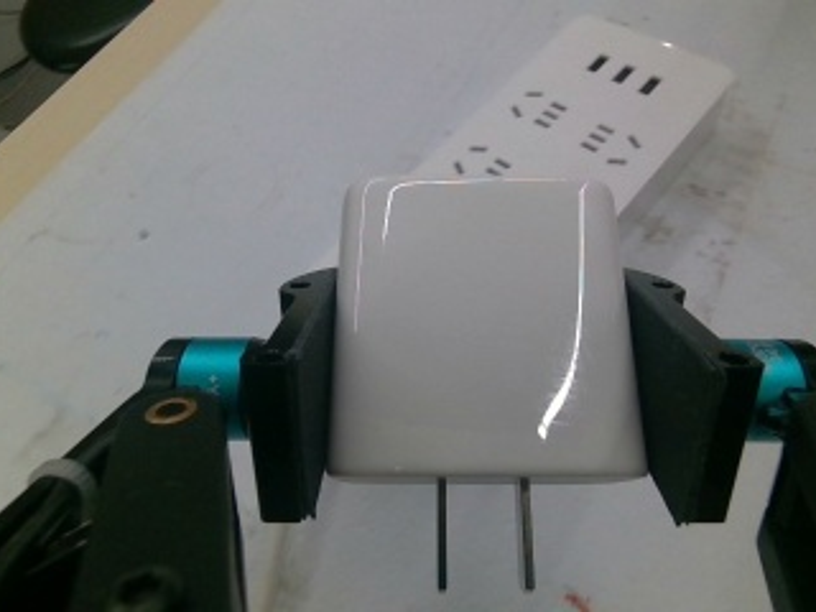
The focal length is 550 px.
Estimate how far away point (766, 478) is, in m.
0.19
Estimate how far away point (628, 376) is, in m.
0.09
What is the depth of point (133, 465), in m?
0.06
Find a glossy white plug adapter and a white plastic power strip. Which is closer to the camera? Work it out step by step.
Glossy white plug adapter: pixel (483, 381), depth ≈ 8.9 cm
White plastic power strip: pixel (603, 113), depth ≈ 25.1 cm
Compare the depths: 8.9 < 25.1
Answer: glossy white plug adapter
